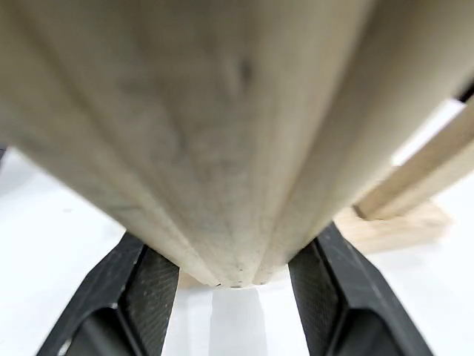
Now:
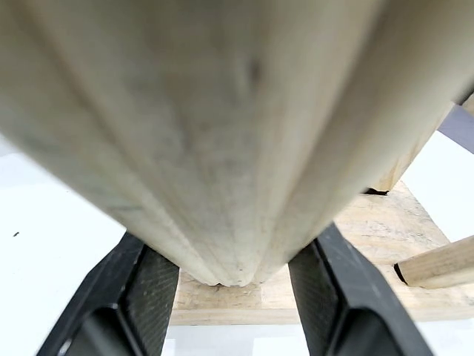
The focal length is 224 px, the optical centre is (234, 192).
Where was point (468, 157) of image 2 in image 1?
out of view
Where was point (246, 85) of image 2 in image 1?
moved
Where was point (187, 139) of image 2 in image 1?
moved
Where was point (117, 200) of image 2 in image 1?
on the gripper
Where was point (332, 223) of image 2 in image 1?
on the gripper
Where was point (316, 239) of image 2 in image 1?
on the gripper
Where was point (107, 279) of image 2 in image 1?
on the gripper
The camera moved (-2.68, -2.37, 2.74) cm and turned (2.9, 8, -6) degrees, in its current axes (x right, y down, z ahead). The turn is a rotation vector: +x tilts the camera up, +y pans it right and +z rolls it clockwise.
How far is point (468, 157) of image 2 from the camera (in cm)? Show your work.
Match in image 1: out of view, so can't triangulate
Estimated depth ≈ 33.4 cm
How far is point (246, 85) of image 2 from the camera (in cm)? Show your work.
Match in image 1: it moved, so can't triangulate
Estimated depth ≈ 3.0 cm
